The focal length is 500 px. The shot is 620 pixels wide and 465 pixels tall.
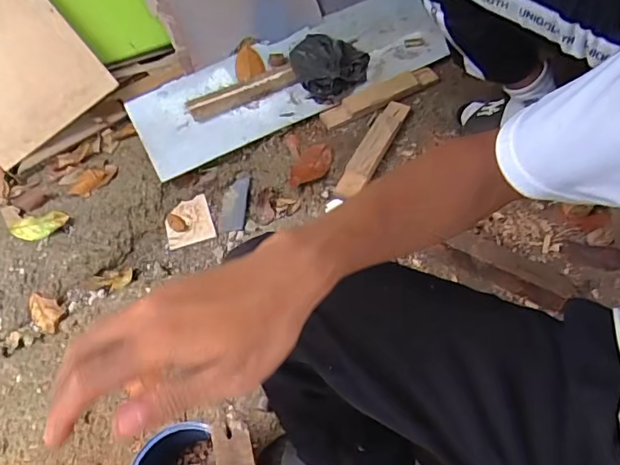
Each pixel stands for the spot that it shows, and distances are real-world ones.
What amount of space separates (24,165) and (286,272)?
1.08 m

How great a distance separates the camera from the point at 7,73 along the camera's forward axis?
1.11 metres

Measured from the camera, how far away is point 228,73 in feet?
4.00

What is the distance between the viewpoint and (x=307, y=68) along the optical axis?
1.16 meters

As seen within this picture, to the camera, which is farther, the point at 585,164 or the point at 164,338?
the point at 585,164

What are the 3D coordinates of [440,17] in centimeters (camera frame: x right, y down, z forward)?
(22.4, -36.8, 85.4)

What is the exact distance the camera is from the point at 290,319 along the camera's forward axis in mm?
276

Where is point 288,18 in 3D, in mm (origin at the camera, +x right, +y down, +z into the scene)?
(-53, -533, 1246)

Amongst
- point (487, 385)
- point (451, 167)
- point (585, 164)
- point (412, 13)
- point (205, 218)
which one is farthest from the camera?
point (412, 13)

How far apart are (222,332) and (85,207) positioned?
3.116 feet

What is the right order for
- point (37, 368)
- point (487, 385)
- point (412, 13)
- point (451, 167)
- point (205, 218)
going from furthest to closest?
point (412, 13) → point (205, 218) → point (37, 368) → point (487, 385) → point (451, 167)

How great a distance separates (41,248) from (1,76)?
0.40m

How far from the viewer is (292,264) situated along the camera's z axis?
28.8cm

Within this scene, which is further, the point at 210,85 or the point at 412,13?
the point at 412,13

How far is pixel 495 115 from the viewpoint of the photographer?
1031 millimetres

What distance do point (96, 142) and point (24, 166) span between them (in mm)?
166

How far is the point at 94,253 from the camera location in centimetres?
103.2

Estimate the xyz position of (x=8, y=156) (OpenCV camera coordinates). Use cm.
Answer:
(-68.3, -17.2, 113.1)

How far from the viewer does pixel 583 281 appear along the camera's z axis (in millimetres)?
903

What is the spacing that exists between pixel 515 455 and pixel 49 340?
0.82 meters

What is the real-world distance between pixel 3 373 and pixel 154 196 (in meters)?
0.44

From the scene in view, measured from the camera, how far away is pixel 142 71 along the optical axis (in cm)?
125.0

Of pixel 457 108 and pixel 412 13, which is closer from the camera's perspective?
pixel 457 108
